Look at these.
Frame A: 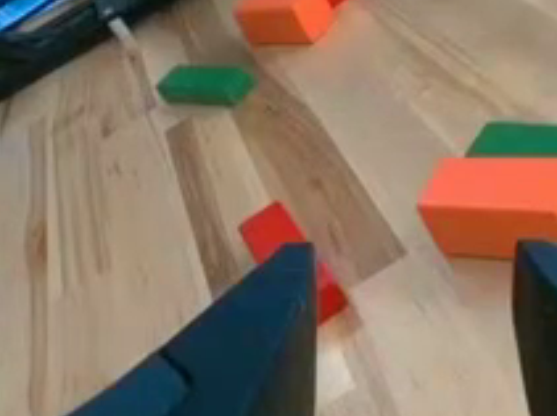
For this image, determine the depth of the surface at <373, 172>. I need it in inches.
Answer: 16.7 in
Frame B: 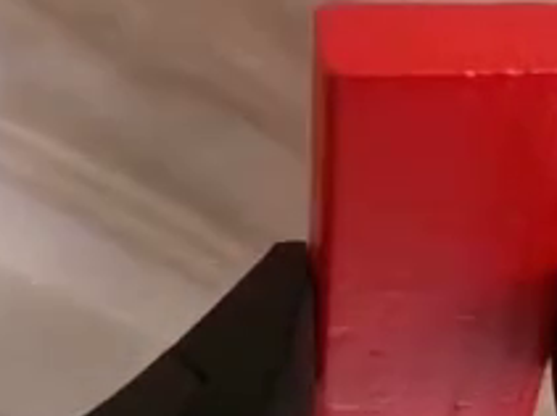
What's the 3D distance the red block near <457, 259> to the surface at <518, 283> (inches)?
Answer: 0.3 in
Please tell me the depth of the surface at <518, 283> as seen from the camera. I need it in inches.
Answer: 3.6 in
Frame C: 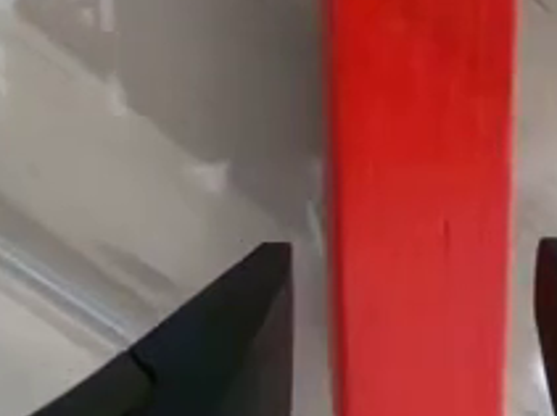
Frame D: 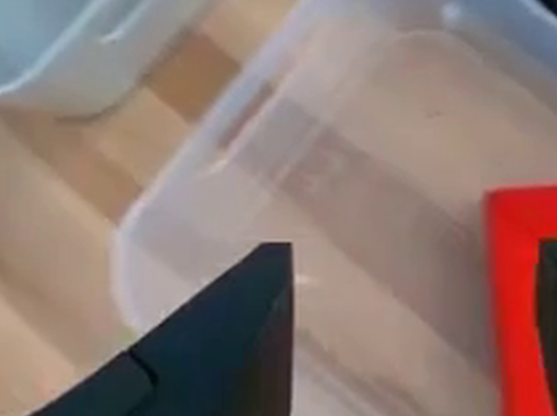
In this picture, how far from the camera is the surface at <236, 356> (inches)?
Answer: 3.0 in
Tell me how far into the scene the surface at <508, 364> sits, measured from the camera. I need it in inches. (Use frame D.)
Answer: 10.6 in
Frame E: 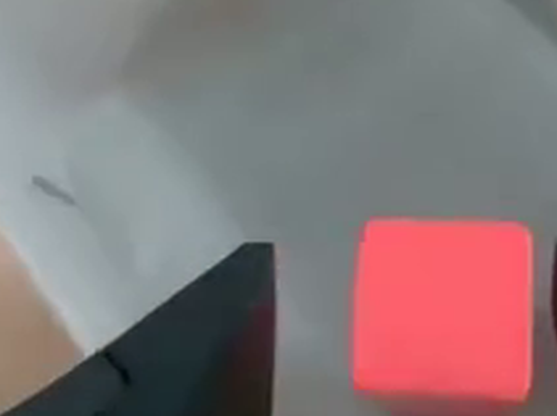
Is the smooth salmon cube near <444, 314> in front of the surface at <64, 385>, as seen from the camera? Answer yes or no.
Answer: No
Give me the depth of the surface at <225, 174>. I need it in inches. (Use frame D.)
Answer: 12.1 in
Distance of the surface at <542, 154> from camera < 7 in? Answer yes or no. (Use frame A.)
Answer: No
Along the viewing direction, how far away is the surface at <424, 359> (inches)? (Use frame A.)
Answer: 12.7 in
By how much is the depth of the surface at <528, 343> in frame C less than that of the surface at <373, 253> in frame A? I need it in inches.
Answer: 8.0 in
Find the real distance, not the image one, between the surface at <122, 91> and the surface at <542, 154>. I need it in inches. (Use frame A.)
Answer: 15.3 in
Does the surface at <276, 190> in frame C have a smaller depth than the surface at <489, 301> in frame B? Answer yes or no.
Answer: No
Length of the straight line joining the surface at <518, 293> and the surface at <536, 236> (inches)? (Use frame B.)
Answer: 0.3 in
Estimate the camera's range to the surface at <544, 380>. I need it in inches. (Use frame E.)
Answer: 7.9 in
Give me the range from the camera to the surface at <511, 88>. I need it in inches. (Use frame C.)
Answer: 5.0 in
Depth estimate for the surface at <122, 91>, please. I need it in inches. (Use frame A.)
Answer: 25.9 in
